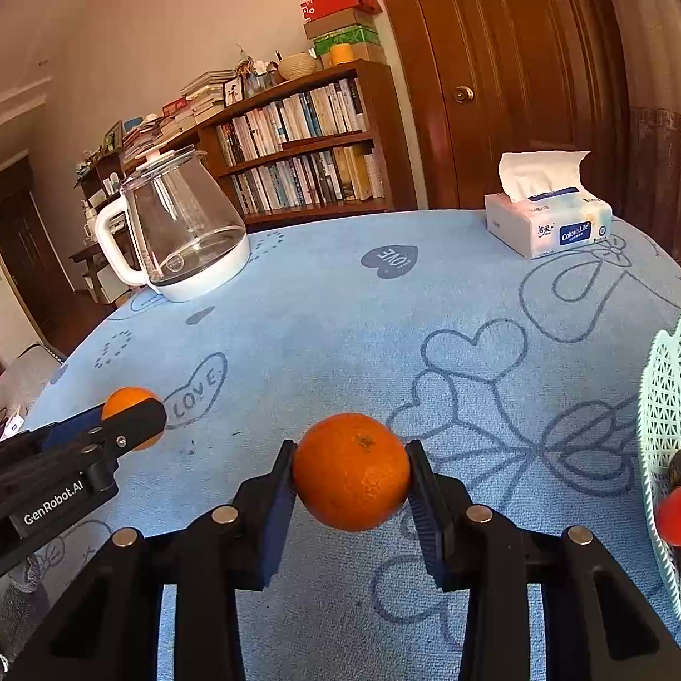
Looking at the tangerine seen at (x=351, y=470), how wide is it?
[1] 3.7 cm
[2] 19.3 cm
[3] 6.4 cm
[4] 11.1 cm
[1] 3.7 cm
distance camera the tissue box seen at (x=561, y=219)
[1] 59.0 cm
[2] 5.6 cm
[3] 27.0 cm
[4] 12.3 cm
[3] 27.0 cm
